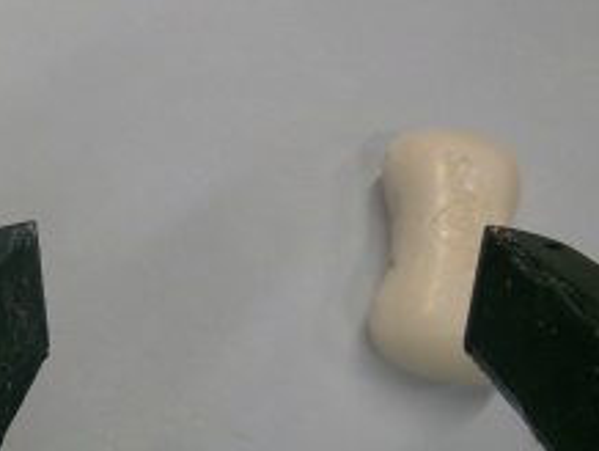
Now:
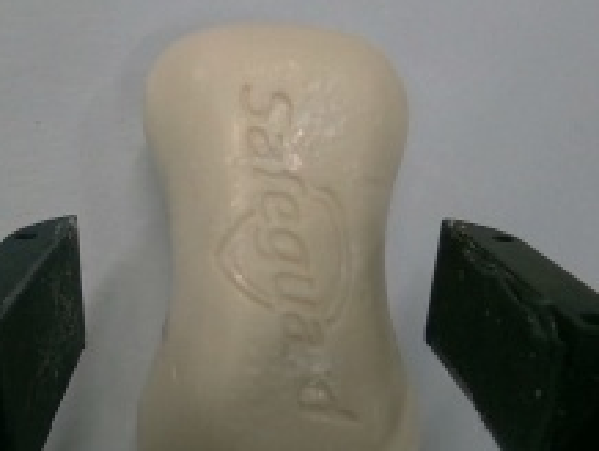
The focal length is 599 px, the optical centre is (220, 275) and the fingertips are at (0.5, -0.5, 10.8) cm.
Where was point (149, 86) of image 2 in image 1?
[391, 149]
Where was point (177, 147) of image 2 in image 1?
[407, 175]
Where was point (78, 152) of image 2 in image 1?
[335, 182]
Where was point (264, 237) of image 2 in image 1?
[454, 219]
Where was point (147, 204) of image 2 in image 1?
[370, 214]
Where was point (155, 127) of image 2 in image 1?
[390, 169]
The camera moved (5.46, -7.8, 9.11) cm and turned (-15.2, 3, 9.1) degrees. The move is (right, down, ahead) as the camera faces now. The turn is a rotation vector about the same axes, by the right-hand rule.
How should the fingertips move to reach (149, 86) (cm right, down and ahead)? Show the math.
In image 1: (391, 149)
Lens distortion: small
With the camera's turn undone = (391, 149) rotated by (15.2, -3, -9.1) degrees = (336, -54)
Shift in x = 336 − 149 = 187 px
Pixels from centre = 336 − 220 = 116 px
Depth = (focal length × move right − pixels from centre × move ahead) ÷ shift = (599 × 5.46 − 116 × 9.11) ÷ 187 = (3270.54 − 1056.76) ÷ 187 = 2213.78 ÷ 187 = 11.8 cm
Right of the camera = (x − centre x) × depth ÷ focal length = (149 − 220) × 11.8 ÷ 599 = -1.4 cm
Down from the camera = (y − centre y) × depth ÷ focal length = (86 − 275) × 11.8 ÷ 599 = -3.7 cm
Offset = (right, down, depth) − fingertips = (-1.4, -3.7, 11.8) − (0.5, -0.5, 10.8) = (-1.9, -3.2, 1.0) cm
Would closing now pinch that exact spot? no
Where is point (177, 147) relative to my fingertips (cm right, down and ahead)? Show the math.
In image 1: (407, 175)
Lens distortion: small
With the camera's turn undone = (407, 175) rotated by (15.2, -3, -9.1) degrees = (356, -26)
Shift in x = 356 − 177 = 179 px
Pixels from centre = 356 − 220 = 136 px
Depth = (focal length × move right − pixels from centre × move ahead) ÷ shift = (599 × 5.46 − 136 × 9.11) ÷ 179 = (3270.54 − 1238.96) ÷ 179 = 2031.58 ÷ 179 = 11.3 cm
Right of the camera = (x − centre x) × depth ÷ focal length = (177 − 220) × 11.3 ÷ 599 = -0.8 cm
Down from the camera = (y − centre y) × depth ÷ focal length = (147 − 275) × 11.3 ÷ 599 = -2.4 cm
Offset = (right, down, depth) − fingertips = (-0.8, -2.4, 11.3) − (0.5, -0.5, 10.8) = (-1.3, -1.9, 0.5) cm
Would closing now pinch that exact spot? maybe
